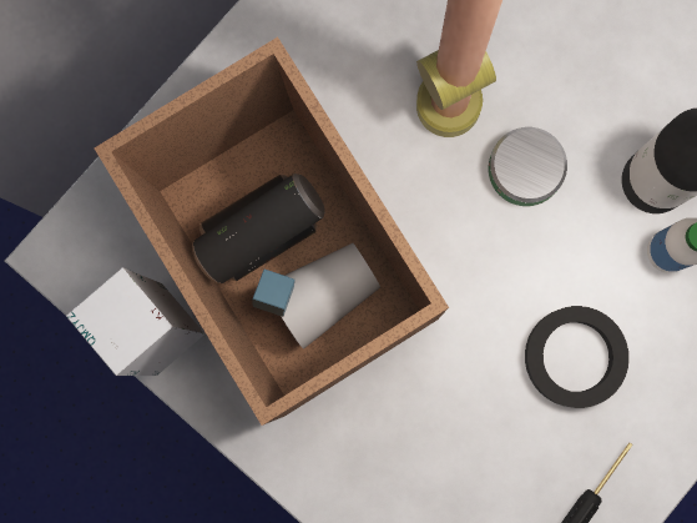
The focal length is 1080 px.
Who is nearer to the camera, the bottle at column 687, row 156 or the can at column 528, row 166? -> the bottle
Are the camera and pixel column 212, row 386 separated by more than 200 centimeters? -> nope
How far off is pixel column 606, row 337 from whoever took this picture, in cm? -> approx. 117.3 centimeters
Could you figure out which of pixel column 221, row 348 and pixel column 629, row 502 is farther away? -> pixel column 629, row 502
Please report the distance between the lens and the block at column 273, row 292. I need it in cm. -> approx. 109.7 centimeters
What distance is pixel column 359, row 362 from the camera at, in cm? -> approx. 98.2 centimeters
